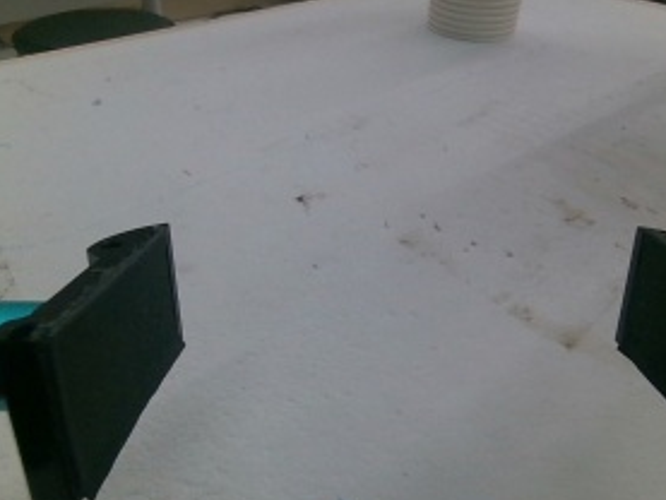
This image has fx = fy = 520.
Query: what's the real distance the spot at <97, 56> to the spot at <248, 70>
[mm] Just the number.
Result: 109
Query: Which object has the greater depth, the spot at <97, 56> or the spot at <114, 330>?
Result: spot at <97, 56>
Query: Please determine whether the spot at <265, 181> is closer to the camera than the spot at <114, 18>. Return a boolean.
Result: true
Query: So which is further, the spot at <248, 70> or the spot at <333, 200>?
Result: spot at <248, 70>
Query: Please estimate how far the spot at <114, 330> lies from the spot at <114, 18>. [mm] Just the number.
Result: 1220
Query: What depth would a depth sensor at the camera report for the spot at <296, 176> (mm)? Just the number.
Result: 242
